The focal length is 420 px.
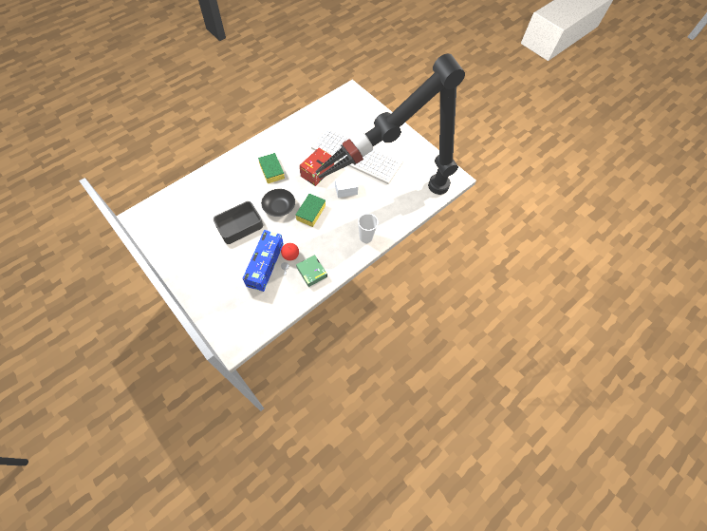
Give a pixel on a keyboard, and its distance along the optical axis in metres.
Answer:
[371,163], 1.707 metres

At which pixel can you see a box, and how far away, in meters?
[313,164], 1.624 meters

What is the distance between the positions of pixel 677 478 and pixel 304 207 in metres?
1.995

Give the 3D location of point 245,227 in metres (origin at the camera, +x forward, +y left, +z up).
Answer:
(1.562, 0.401, 0.141)

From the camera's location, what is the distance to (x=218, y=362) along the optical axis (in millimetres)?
1189

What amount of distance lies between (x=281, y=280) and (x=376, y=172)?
23.04 inches

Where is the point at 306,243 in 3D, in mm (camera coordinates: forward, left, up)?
(1544, 170, 80)

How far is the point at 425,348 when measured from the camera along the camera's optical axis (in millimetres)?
2111

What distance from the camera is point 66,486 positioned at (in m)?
1.774

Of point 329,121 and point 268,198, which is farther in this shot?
point 329,121

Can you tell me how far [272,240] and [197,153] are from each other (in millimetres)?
1479

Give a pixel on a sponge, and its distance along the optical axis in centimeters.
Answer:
[271,168], 164.8 centimeters

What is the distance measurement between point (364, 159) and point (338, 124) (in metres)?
0.230

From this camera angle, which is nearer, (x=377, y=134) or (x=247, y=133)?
(x=377, y=134)

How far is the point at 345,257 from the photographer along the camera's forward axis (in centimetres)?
152.3

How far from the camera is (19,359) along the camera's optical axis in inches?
78.91

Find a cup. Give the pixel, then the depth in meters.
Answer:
(367,224), 1.536 meters

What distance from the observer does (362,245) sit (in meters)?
1.549

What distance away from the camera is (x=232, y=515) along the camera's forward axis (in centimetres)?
175.4

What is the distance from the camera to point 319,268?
4.813ft

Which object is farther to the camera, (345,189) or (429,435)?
(429,435)
